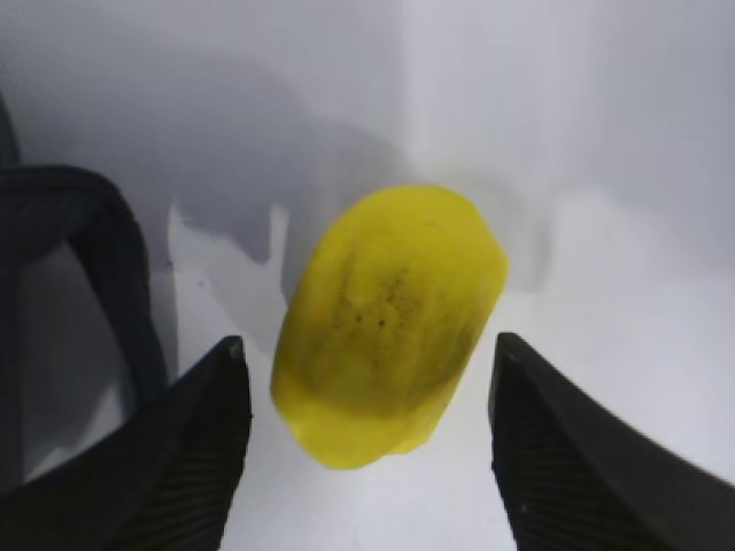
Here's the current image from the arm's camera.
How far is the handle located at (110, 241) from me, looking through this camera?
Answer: ~15.9 centimeters
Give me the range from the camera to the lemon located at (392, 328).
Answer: ~11.1 centimeters
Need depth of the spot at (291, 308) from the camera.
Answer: ~12.3 centimeters
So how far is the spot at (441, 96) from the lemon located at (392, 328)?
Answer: ~7.3 centimeters
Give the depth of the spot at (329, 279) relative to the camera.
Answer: ~11.6 centimeters
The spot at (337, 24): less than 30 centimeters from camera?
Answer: yes
